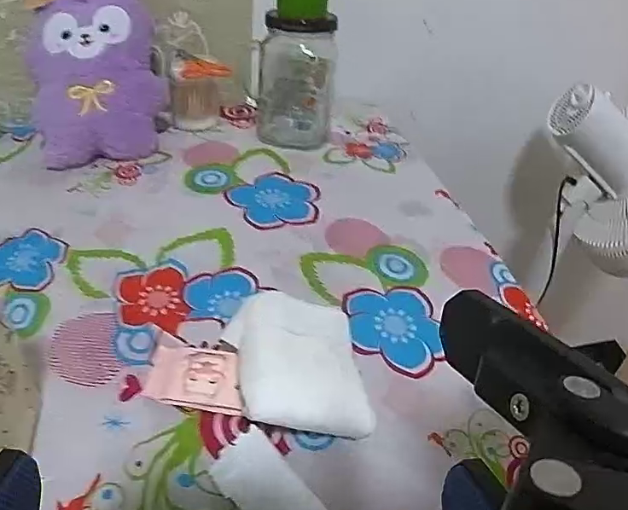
How far does the camera sit from the spot at pixel [171, 303], in inches?

approximately 13.7 in

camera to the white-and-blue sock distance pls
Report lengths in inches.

white-and-blue sock not visible

Find the purple plush toy. Give the pixel, then the depth in inches.

[96, 73], 18.1 in

Distance between the spot at pixel [31, 285] and the spot at pixel [150, 333] please
Report lengths in inches.

approximately 4.3 in

